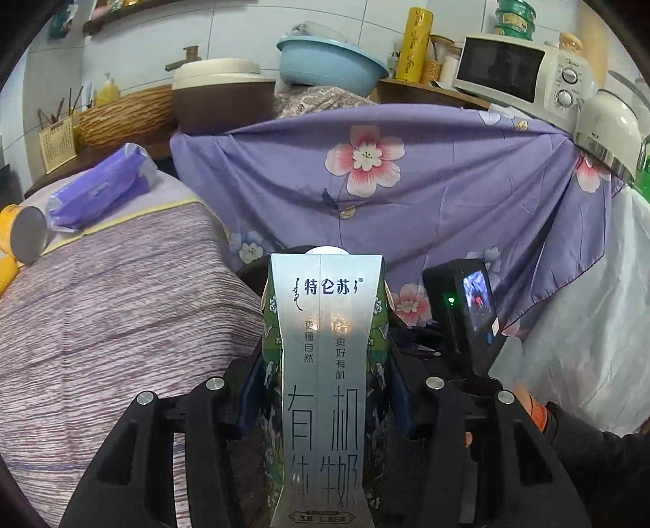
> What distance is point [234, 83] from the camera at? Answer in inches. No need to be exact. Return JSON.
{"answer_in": 15}
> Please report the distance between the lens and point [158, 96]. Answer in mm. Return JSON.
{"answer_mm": 390}
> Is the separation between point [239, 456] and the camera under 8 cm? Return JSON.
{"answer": false}
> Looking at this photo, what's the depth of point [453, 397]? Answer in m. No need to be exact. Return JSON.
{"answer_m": 0.07}
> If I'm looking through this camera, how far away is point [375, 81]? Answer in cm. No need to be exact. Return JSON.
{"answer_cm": 57}
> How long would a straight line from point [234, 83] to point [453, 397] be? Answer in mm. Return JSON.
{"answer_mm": 578}
